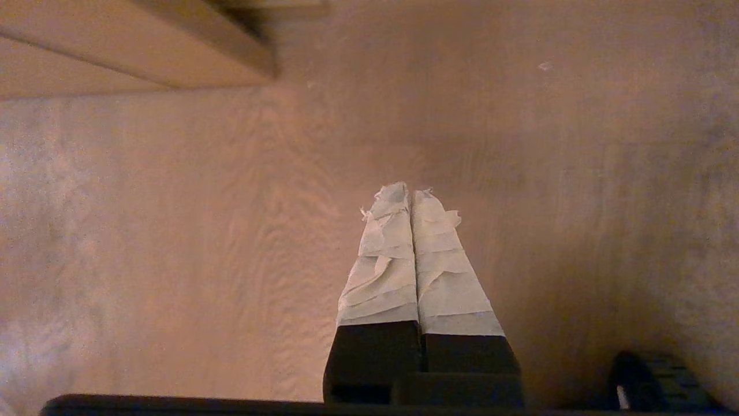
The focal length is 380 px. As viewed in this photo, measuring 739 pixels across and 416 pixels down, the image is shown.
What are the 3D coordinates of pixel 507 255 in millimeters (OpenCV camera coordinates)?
(226, 70, 615)

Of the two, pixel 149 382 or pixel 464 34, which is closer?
pixel 464 34

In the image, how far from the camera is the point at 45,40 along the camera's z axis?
0.357 m

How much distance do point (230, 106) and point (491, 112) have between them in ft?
1.391

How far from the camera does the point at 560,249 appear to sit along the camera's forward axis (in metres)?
0.606

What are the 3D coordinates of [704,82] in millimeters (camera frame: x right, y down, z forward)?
(500, -193, 555)

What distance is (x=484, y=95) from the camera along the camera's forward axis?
1.921ft

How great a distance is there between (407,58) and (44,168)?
67.4 cm

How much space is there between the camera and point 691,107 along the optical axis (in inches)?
22.06

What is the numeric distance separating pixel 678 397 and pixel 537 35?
1.736ft

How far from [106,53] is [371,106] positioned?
351 millimetres

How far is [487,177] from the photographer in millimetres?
601

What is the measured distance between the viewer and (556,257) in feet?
1.996

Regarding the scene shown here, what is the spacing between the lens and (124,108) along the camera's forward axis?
0.643 meters

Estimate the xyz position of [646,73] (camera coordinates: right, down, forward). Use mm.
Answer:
(418, -209, 560)

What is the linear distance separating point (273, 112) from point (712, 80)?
67.1 centimetres

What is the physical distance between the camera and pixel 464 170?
60.3 cm

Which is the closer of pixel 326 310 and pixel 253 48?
pixel 253 48

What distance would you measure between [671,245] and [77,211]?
102.0 cm

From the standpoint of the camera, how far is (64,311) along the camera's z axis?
72.1 cm
